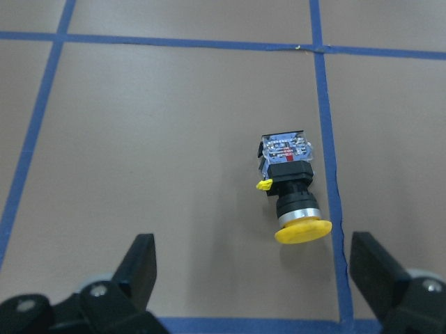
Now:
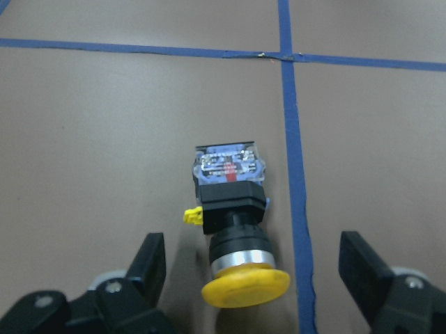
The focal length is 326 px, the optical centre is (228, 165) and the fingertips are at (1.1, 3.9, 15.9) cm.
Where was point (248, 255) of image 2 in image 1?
[305, 211]
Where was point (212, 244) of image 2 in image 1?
[279, 204]
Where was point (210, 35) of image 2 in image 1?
[253, 28]
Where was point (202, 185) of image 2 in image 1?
[270, 164]
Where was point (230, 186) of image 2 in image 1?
[290, 164]
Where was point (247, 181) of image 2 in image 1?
[300, 161]
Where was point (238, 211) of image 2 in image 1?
[295, 181]
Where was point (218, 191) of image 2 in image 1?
[282, 169]
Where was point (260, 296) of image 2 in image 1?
[312, 236]
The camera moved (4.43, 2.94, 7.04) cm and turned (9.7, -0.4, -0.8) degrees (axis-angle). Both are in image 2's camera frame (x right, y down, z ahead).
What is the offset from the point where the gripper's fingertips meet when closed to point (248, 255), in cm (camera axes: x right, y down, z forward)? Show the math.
Match in image 1: (305, 211)
Lens distortion: small
Corrected for the turn = (305, 211) rotated by (-9.7, 0.4, 0.8) degrees = (309, 271)
Shift in x = 309 - 248 = 61 px
Pixels from centre = 309 - 228 = 81 px
Depth = (focal length * move right - pixels from centre * move ahead) / shift = (326 * 4.43 - 81 * 7.04) / 61 = (1444.18 - 570.24) / 61 = 873.94 / 61 = 14.3 cm
Right of the camera = (x - centre x) * depth / focal length = (248 - 228) * 14.3 / 326 = 0.9 cm
Down from the camera = (y - centre y) * depth / focal length = (255 - 165) * 14.3 / 326 = 3.9 cm
From the fingertips = (right, down, depth) - fingertips = (0.9, 3.9, 14.3) - (1.1, 3.9, 15.9) = (-0.2, 0.0, -1.6) cm
Between the fingers? yes
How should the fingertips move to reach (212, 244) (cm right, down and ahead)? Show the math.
Match in image 1: (279, 204)
Lens distortion: small
Corrected for the turn = (279, 204) rotated by (-9.7, 0.4, 0.8) degrees = (282, 263)
Shift in x = 282 - 212 = 70 px
Pixels from centre = 282 - 228 = 54 px
Depth = (focal length * move right - pixels from centre * move ahead) / shift = (326 * 4.43 - 54 * 7.04) / 70 = (1444.18 - 380.16) / 70 = 1064.02 / 70 = 15.2 cm
Right of the camera = (x - centre x) * depth / focal length = (212 - 228) * 15.2 / 326 = -0.7 cm
Down from the camera = (y - centre y) * depth / focal length = (244 - 165) * 15.2 / 326 = 3.7 cm
From the fingertips = (right, down, depth) - fingertips = (-0.7, 3.7, 15.2) - (1.1, 3.9, 15.9) = (-1.8, -0.2, -0.7) cm
Between the fingers? yes
